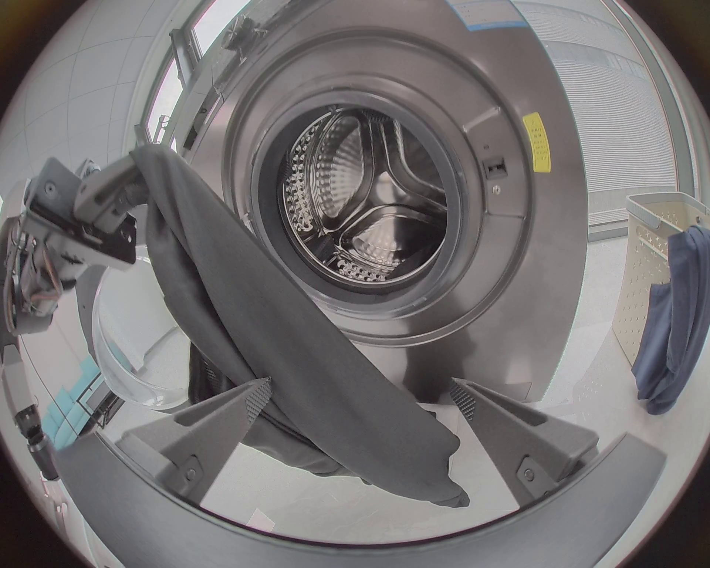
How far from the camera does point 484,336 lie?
0.791 feet

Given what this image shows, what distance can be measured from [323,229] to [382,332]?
1.353 ft

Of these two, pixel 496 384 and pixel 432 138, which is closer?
pixel 432 138

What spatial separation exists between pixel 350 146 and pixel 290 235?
0.293 meters

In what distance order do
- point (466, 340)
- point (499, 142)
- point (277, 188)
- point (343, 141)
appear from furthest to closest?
point (343, 141) → point (277, 188) → point (466, 340) → point (499, 142)

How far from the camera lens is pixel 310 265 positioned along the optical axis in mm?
383

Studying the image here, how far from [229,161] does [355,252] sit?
426 mm

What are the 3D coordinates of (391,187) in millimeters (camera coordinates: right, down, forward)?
(90, -239, 443)

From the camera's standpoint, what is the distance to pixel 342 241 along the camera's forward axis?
0.614 metres

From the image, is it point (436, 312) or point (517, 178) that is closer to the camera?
point (517, 178)

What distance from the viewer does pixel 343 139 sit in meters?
0.439

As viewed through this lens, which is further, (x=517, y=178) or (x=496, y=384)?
(x=496, y=384)

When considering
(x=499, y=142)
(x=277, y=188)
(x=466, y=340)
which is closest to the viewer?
(x=499, y=142)

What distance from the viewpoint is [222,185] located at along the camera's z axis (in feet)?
0.930

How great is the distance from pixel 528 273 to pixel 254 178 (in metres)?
0.386

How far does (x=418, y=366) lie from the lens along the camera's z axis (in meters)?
0.337

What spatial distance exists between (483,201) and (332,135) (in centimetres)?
47.0

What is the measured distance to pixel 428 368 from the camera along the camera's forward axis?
1.076 feet

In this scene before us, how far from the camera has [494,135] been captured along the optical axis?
4.87 inches

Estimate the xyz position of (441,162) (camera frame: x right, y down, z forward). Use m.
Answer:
(0.083, -0.116, 0.157)

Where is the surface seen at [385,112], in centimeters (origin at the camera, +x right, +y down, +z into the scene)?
(2.9, -16.7, 14.8)

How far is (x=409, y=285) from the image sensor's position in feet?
1.008

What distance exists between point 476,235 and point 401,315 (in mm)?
156
